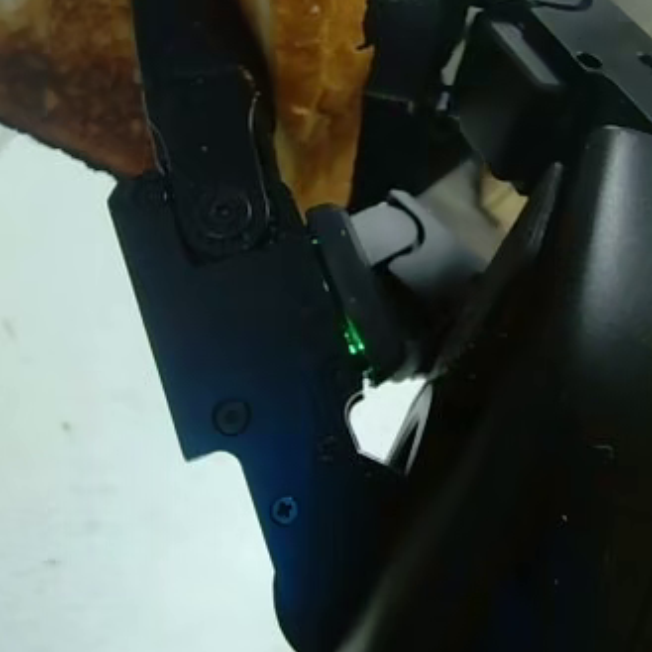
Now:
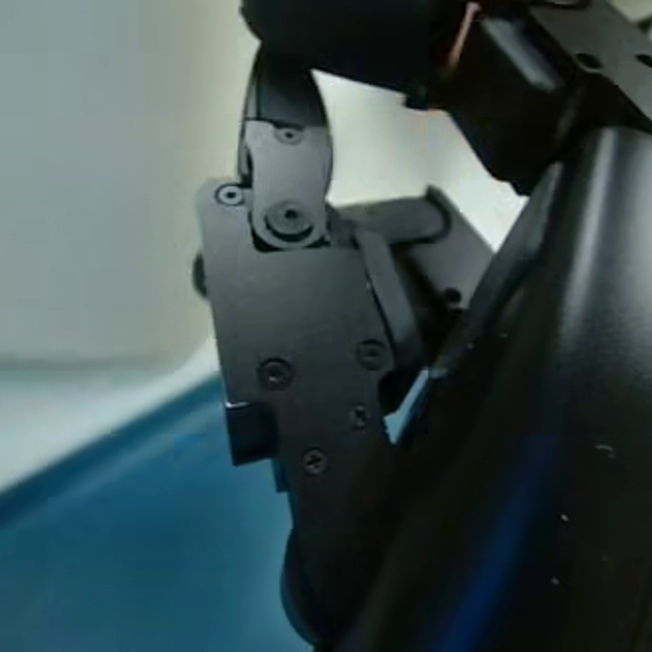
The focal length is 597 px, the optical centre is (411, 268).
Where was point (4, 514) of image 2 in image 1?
out of view
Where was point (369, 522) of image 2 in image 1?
on the gripper
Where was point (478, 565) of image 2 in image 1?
on the gripper
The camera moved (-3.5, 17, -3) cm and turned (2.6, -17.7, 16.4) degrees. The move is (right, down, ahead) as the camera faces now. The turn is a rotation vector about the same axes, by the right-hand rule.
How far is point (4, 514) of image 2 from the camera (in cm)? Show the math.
Same point in image 1: out of view, so can't triangulate
Depth: about 16.1 cm
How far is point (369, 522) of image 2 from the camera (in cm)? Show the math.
Same point in image 1: it moves with the camera, so can't triangulate
Depth: about 6.7 cm
